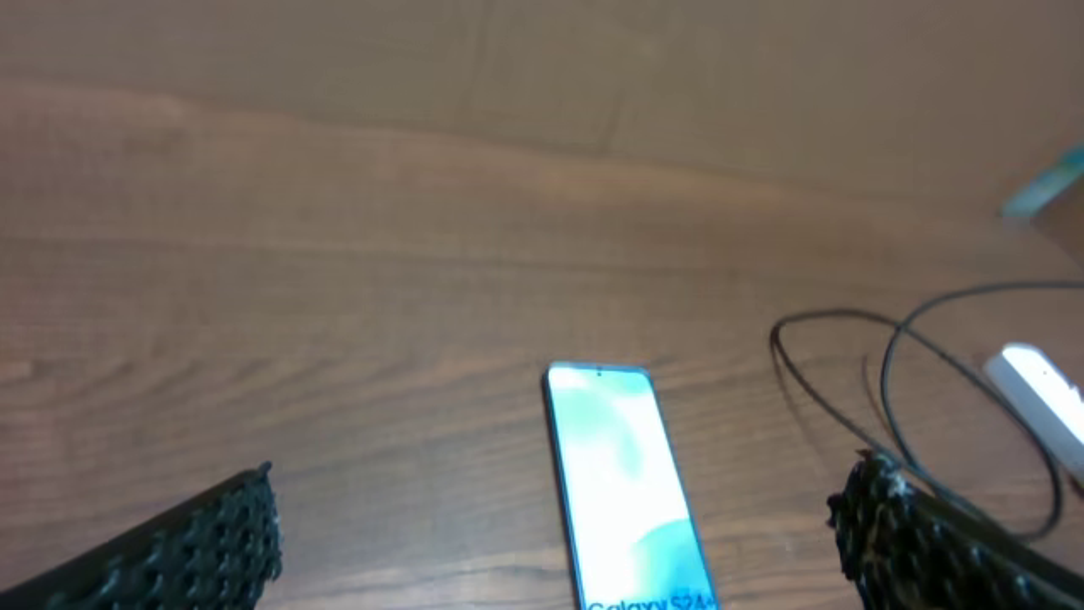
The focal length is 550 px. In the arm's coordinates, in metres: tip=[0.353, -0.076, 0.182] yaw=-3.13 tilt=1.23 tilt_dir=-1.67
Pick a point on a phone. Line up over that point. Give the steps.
Phone: at (634, 541)
Where the gripper would land: below the picture
Gap right in the picture ≈ 0.111 m
Gap up in the picture ≈ 0.070 m
Picture right, in the arm's axes = (cos(yaw), sin(yaw)) = (cos(-3.13), sin(-3.13)) = (-1.000, -0.012)
Picture up, in the arm's axes = (-sin(yaw), cos(yaw)) = (0.012, -1.000)
Move = gap right × picture right + gap up × picture up = 0.111 × (-1.000, -0.012) + 0.070 × (0.012, -1.000) = (-0.110, -0.071) m
New position = tip + move = (0.353, -0.076) + (-0.110, -0.071) = (0.243, -0.147) m
Length of the move = √((-0.110)² + (-0.071)²) = 0.131 m
Already lined up (within 0.02 m)? 0.131 ≥ 0.02, so no
